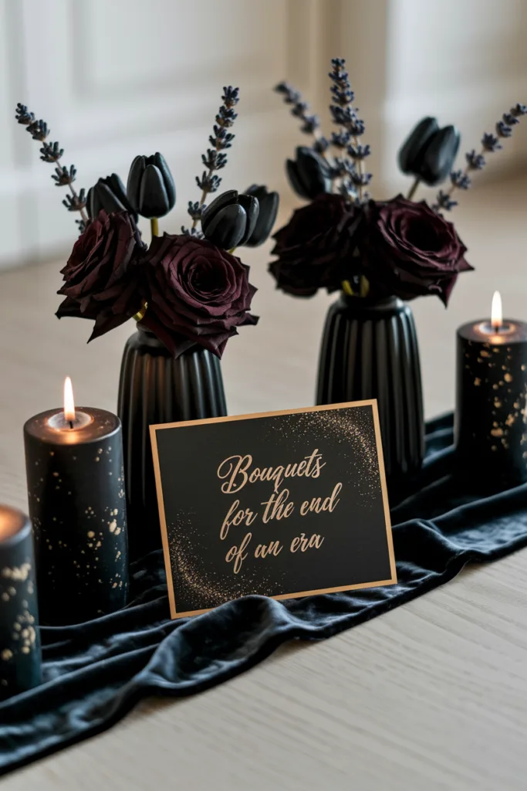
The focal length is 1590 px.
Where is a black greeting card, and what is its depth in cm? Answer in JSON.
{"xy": [273, 505], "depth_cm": 112.5}
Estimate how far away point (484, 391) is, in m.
1.274
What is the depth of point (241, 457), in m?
1.118
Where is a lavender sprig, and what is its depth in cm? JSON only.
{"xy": [215, 155], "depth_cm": 118.5}
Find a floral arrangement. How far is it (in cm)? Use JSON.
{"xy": [172, 264], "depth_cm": 111.4}
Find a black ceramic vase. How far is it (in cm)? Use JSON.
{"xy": [159, 405], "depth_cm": 118.2}
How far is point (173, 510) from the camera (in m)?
1.106
